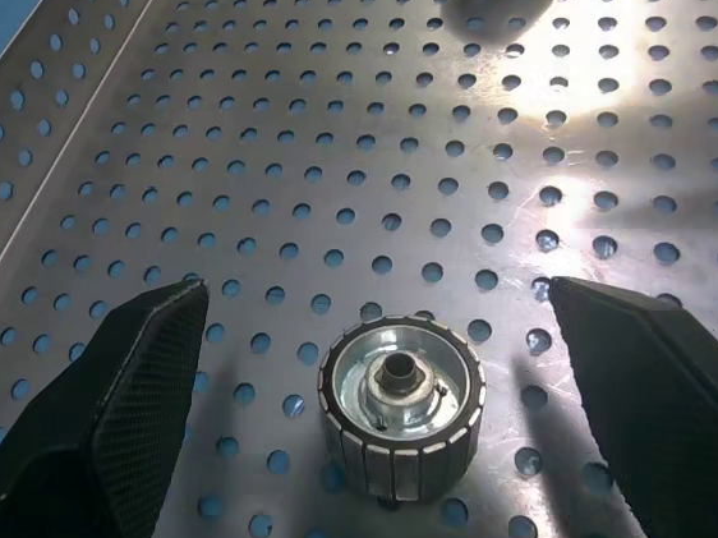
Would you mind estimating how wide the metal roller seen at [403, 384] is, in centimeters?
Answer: 3.4
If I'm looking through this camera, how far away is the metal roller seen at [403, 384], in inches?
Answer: 4.2
